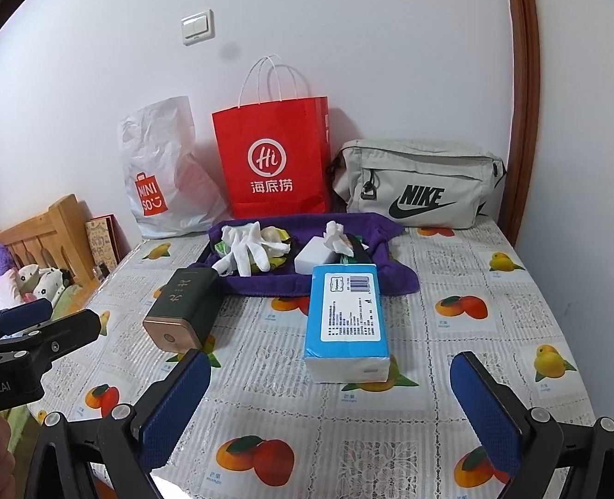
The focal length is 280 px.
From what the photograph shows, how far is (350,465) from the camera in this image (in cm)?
21.5

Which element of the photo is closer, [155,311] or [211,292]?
[155,311]

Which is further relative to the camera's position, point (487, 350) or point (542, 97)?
point (542, 97)

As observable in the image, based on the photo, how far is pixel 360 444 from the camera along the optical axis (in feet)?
0.76

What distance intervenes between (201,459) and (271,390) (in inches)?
4.66

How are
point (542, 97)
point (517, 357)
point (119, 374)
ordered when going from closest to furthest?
1. point (517, 357)
2. point (119, 374)
3. point (542, 97)

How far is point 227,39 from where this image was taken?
1.795ft

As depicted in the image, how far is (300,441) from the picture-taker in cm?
24.4

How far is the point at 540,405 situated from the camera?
0.686ft

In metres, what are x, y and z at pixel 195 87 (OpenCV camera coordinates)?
(-0.299, -0.426, 0.619)

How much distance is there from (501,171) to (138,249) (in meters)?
0.96

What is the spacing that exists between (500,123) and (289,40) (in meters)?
0.56

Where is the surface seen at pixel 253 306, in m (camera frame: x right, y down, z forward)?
(-0.084, 0.087, 0.429)

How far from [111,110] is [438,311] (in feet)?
3.33

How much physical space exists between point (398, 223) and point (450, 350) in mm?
322

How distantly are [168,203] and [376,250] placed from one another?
1.486 feet

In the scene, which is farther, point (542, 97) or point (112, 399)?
point (542, 97)

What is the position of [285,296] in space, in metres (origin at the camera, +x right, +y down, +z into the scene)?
(-0.034, 0.072, 0.431)

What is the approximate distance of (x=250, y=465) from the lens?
22.2cm

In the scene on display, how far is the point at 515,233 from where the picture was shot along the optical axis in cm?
63.5

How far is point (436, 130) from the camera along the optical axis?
602 millimetres

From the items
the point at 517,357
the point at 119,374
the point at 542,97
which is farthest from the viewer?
the point at 542,97

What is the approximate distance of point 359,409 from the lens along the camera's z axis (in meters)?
0.27
